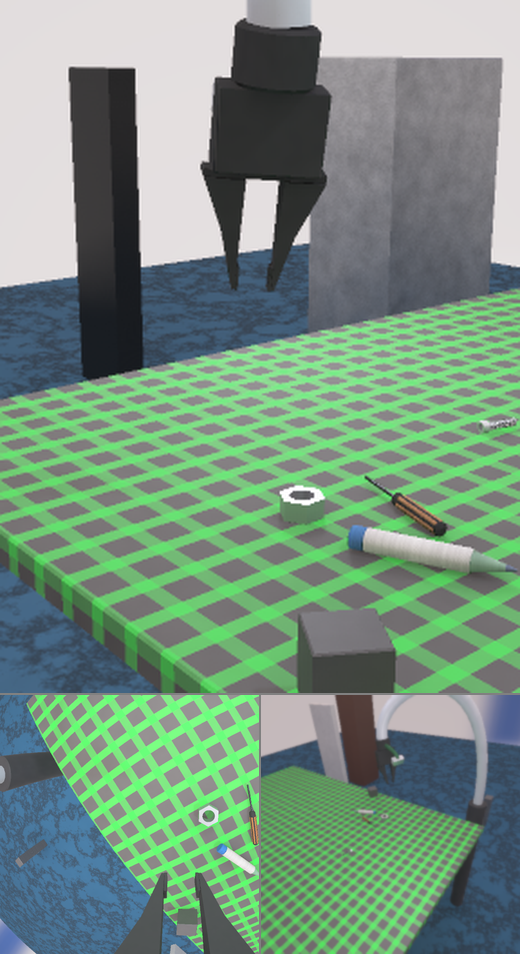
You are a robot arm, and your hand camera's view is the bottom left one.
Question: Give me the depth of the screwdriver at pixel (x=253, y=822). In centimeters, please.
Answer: Estimated at 26.1 cm.

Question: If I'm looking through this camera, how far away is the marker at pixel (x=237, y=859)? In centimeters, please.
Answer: The marker at pixel (x=237, y=859) sits about 28.7 cm away.

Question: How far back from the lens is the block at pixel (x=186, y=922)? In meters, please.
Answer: Roughly 0.342 m.

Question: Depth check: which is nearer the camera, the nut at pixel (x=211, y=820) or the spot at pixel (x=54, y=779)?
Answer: Closer: the nut at pixel (x=211, y=820)

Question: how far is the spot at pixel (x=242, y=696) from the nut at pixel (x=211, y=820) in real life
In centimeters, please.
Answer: About 22.2 cm.

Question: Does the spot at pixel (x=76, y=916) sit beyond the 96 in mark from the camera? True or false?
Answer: false

